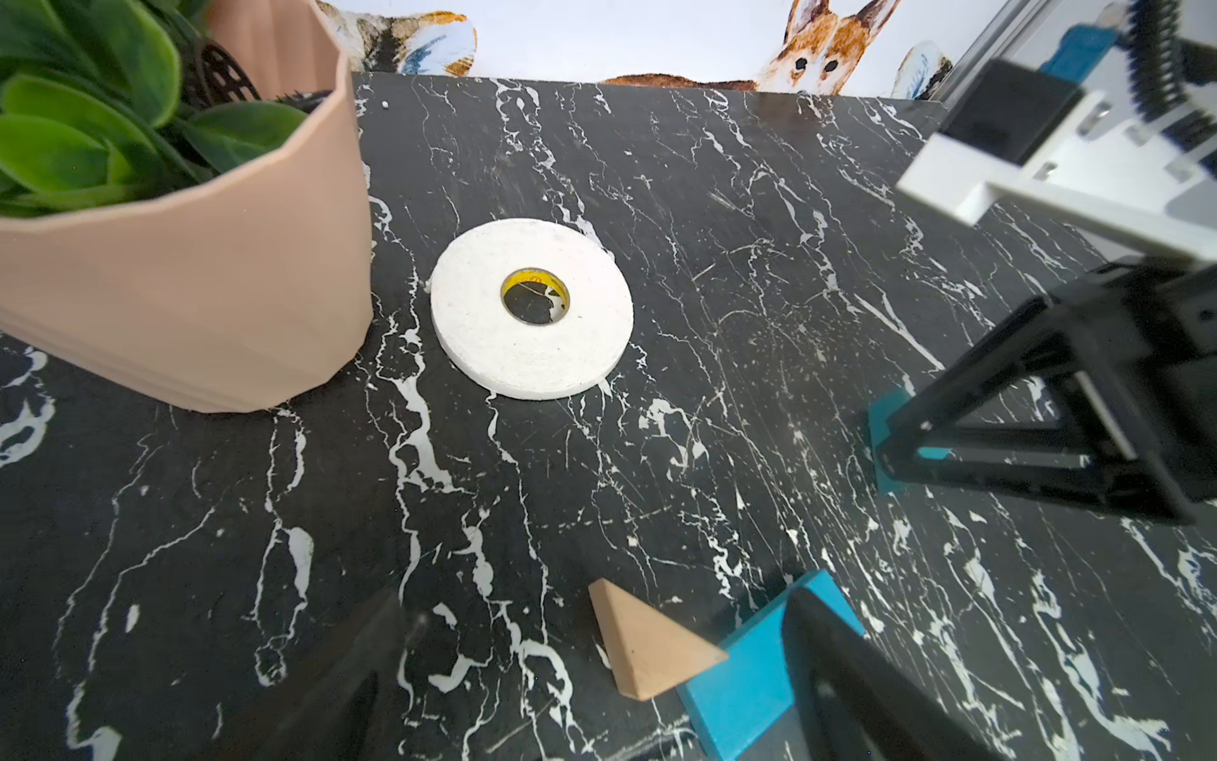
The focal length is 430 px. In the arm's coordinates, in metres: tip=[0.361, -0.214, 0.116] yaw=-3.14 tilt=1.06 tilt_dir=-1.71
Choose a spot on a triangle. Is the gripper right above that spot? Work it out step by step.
Triangle: at (656, 654)
Spot straight below the gripper: (537, 637)
Error right in the picture ≈ 0.042 m
Error up in the picture ≈ -0.006 m
Picture right, in the arm's axes = (cos(yaw), sin(yaw)) = (cos(-3.14), sin(-3.14)) = (-1.000, -0.002)
Picture up, in the arm's axes = (-sin(yaw), cos(yaw)) = (0.002, -1.000)
Move = error right * picture right + error up * picture up = 0.042 * (-1.000, -0.002) + (-0.006) * (0.002, -1.000) = (-0.042, 0.006) m
New position = tip + move = (0.361, -0.214) + (-0.042, 0.006) = (0.319, -0.208) m
Length of the move = sqrt((-0.042)^2 + 0.006^2) = 0.042 m
Lined up (within 0.02 m)? 0.042 >= 0.02, so no
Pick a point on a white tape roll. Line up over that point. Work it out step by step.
White tape roll: at (526, 360)
Spot straight below the gripper: (537, 637)
Error right in the picture ≈ -0.017 m
Error up in the picture ≈ 0.122 m
Picture right, in the arm's axes = (cos(yaw), sin(yaw)) = (cos(-3.14), sin(-3.14)) = (-1.000, -0.002)
Picture up, in the arm's axes = (-sin(yaw), cos(yaw)) = (0.002, -1.000)
Move = error right * picture right + error up * picture up = -0.017 * (-1.000, -0.002) + 0.122 * (0.002, -1.000) = (0.017, -0.122) m
New position = tip + move = (0.361, -0.214) + (0.017, -0.122) = (0.378, -0.336) m
Length of the move = sqrt(0.017^2 + (-0.122)^2) = 0.123 m
Lined up already (within 0.02 m)? 0.123 >= 0.02, so no
